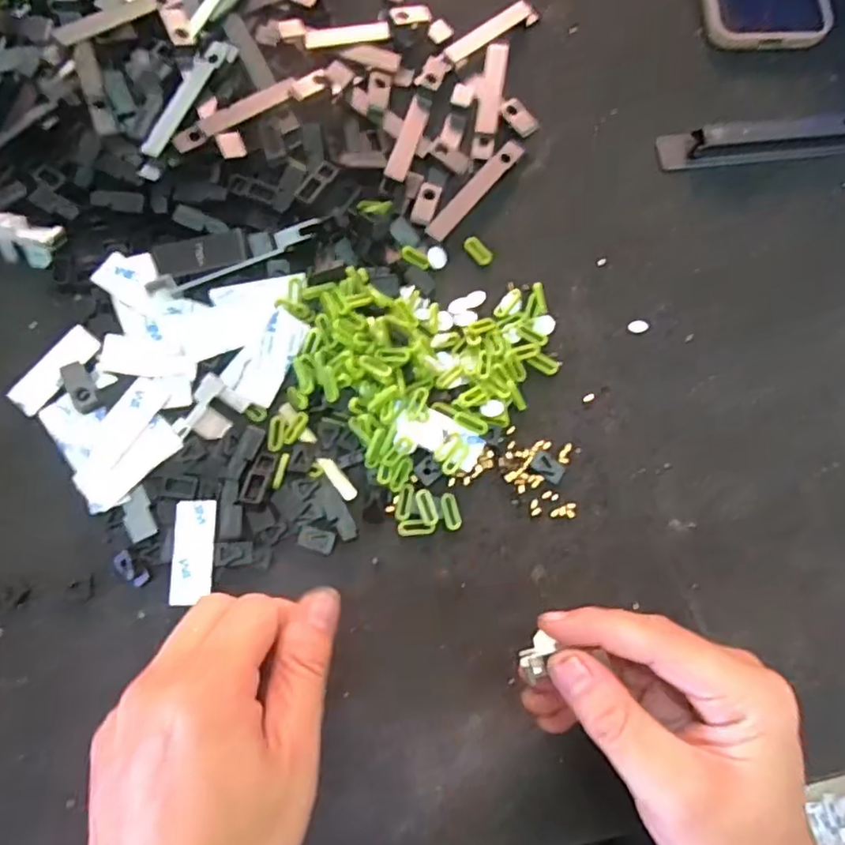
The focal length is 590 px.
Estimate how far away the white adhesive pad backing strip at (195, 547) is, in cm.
30.2
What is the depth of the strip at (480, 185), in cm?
35.9
